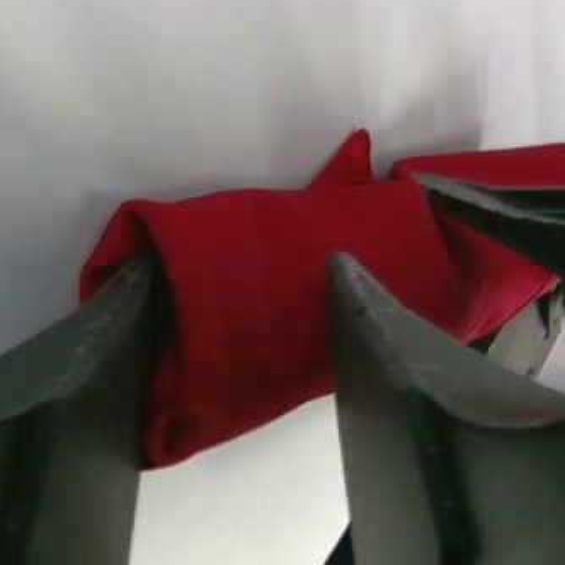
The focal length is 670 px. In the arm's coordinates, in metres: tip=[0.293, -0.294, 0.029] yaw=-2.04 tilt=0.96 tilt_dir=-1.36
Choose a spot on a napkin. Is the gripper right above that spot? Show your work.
Napkin: pixel (262, 269)
Going straight down, the gripper lands at: (231, 264)
Gap right in the picture ≈ 0.008 m
Gap up in the picture ≈ -0.005 m
Picture right, in the arm's axes = (cos(yaw), sin(yaw)) = (cos(-2.04), sin(-2.04)) = (-0.452, -0.892)
Picture up, in the arm's axes = (-sin(yaw), cos(yaw)) = (0.892, -0.452)
Move = gap right * picture right + gap up * picture up = 0.008 * (-0.452, -0.892) + (-0.005) * (0.892, -0.452) = (-0.008, -0.005) m
Goal = tip + move = (0.293, -0.294) + (-0.008, -0.005) = (0.285, -0.299) m
Distance to move = sqrt((-0.008)^2 + (-0.005)^2) = 0.009 m
Lined up (within 0.02 m)? 0.009 < 0.02, so yes
